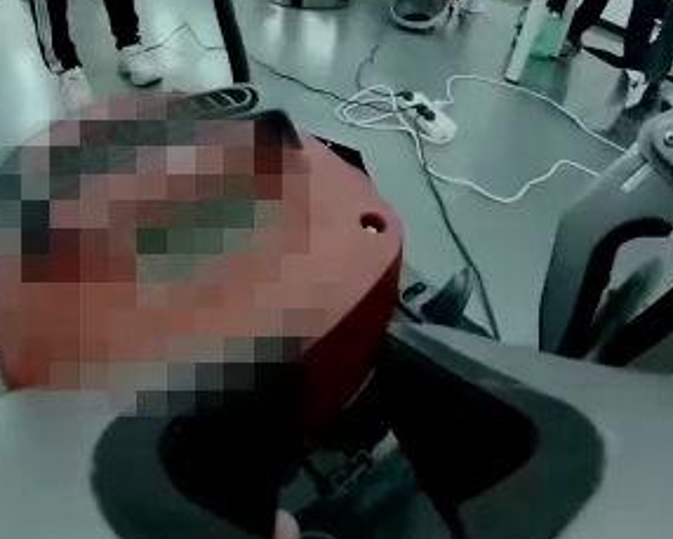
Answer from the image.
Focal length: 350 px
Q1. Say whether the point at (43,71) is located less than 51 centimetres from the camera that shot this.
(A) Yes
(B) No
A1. (B)

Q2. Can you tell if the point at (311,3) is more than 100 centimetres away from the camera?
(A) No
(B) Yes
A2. (B)

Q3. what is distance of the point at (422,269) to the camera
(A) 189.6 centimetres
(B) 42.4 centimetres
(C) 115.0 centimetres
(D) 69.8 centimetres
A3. (D)

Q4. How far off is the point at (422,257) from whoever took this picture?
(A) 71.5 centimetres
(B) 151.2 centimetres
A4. (A)

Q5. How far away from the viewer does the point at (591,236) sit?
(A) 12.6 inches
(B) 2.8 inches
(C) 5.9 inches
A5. (C)

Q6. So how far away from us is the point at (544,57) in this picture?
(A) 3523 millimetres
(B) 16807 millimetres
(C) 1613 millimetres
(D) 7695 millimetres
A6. (C)

